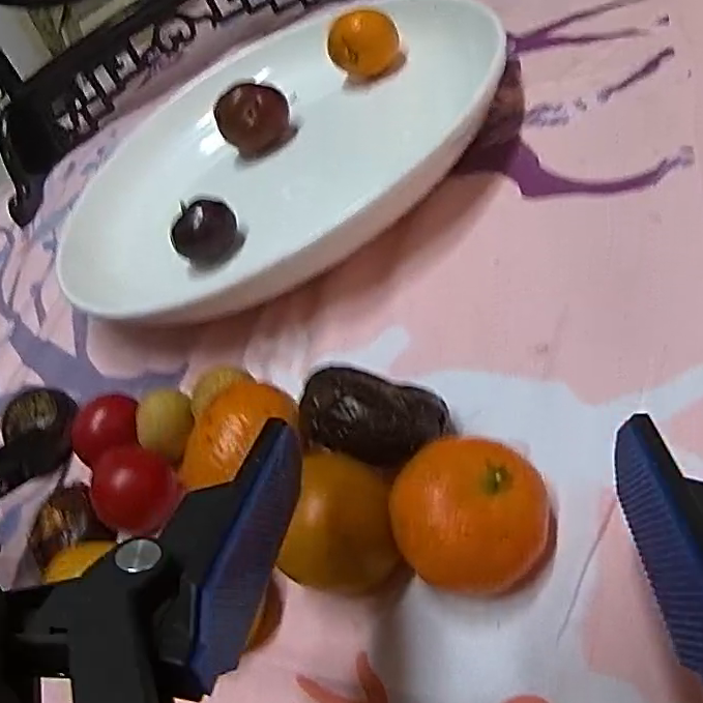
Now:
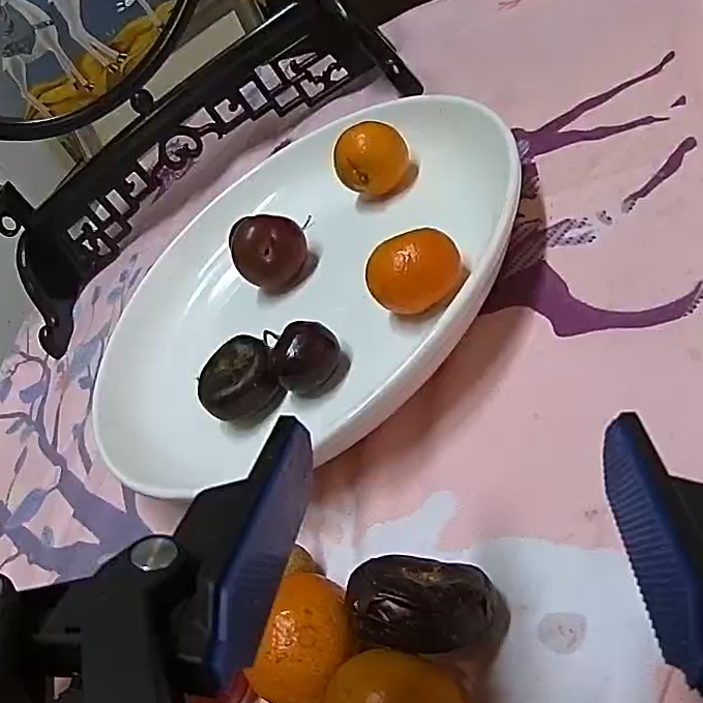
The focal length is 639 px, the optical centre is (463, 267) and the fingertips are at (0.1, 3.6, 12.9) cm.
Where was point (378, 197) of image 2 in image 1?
[365, 78]
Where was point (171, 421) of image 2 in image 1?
[135, 262]
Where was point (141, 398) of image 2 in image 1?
[107, 244]
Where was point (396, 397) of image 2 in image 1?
[357, 238]
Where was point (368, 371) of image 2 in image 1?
[335, 219]
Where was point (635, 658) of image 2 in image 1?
[579, 492]
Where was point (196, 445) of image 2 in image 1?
[158, 278]
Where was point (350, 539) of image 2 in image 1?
[299, 367]
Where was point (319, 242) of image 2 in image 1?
[300, 118]
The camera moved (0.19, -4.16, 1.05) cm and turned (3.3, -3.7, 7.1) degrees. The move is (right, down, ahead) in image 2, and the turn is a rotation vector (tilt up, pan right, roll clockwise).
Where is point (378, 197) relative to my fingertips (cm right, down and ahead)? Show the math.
Match in image 1: (365, 78)
Lens distortion: too large to triangulate
Depth ≈ 35.3 cm
Right of the camera = (x - centre x) × depth / focal length = (378 - 463) × 35.3 / 639 = -4.7 cm
Down from the camera = (y - centre y) × depth / focal length = (197 - 267) × 35.3 / 639 = -3.9 cm
From the fingertips = (right, down, depth) - fingertips = (-4.7, -3.9, 35.3) - (0.1, 3.6, 12.9) = (-4.8, -7.5, 22.4) cm
Between the fingers? no
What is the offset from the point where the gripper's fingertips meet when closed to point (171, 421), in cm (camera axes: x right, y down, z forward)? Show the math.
Match in image 1: (135, 262)
Lens distortion: too large to triangulate
Depth ≈ 29.6 cm
Right of the camera ≈ -14.9 cm
Down from the camera ≈ 7.9 cm
From the fingertips = (right, down, depth) - fingertips = (-14.9, 7.9, 29.6) - (0.1, 3.6, 12.9) = (-15.0, 4.3, 16.7) cm
Between the fingers? no
